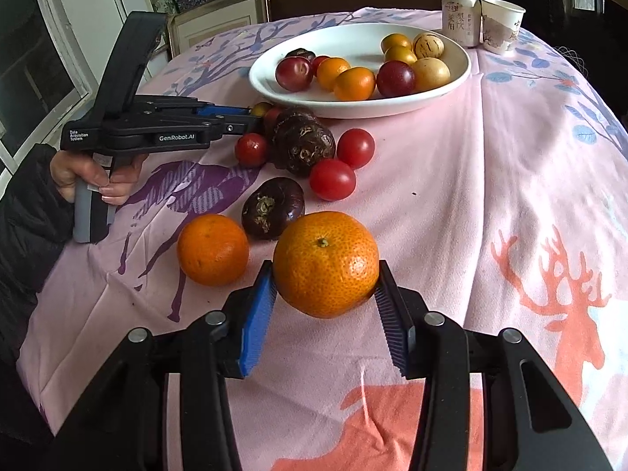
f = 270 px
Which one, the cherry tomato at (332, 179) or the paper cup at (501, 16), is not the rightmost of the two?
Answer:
the cherry tomato
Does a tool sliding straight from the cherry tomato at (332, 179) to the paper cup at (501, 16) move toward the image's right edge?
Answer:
yes
